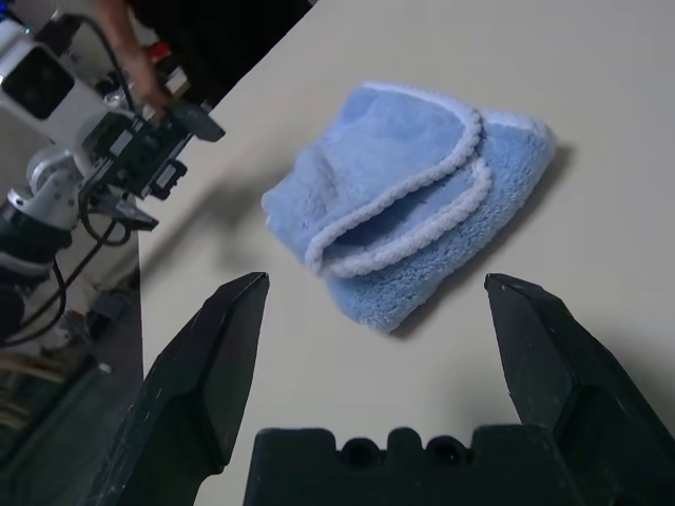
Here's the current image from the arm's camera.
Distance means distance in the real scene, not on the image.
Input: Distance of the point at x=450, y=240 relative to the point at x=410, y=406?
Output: Approx. 8.0cm.
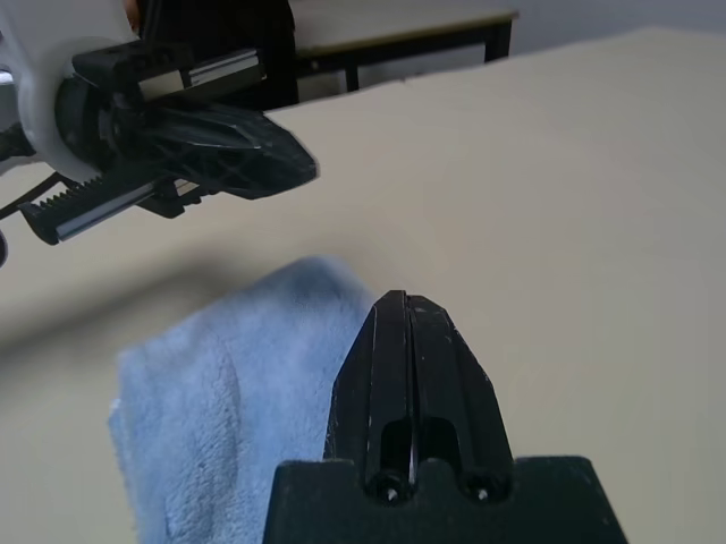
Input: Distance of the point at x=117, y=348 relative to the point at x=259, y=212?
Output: Approx. 16.4cm.
